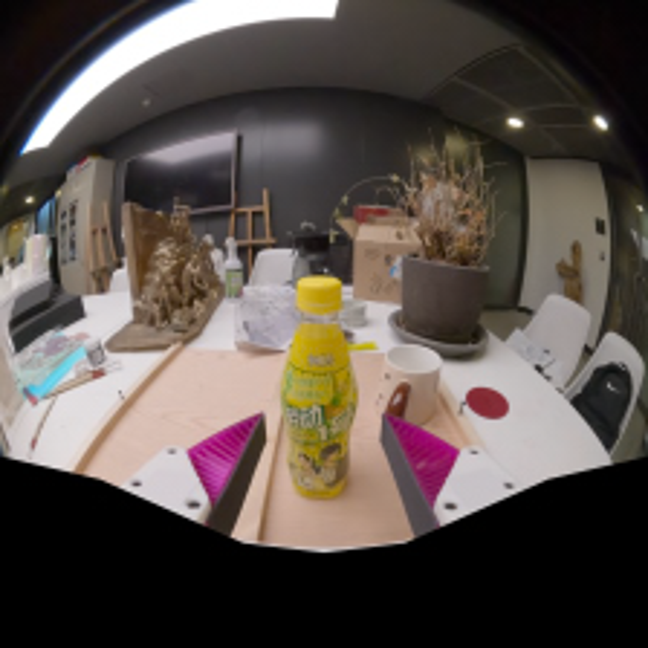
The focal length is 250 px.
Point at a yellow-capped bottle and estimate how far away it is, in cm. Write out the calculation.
Location: (319, 391)
Edges: (282, 386), (357, 386)
Apparent span = 357 − 282 = 75 px
True span ≈ 5.6 cm
Distance = focal length × true span ÷ apparent span = 250 × 5.6 ÷ 75 = 18.7 cm
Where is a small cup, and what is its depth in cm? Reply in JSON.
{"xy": [415, 377], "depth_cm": 30.3}
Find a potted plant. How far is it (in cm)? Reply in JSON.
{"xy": [446, 256], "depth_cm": 51.9}
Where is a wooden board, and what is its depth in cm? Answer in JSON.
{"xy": [175, 397], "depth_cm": 37.1}
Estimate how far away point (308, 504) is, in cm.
21.9
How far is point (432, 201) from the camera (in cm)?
54.5
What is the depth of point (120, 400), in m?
0.310
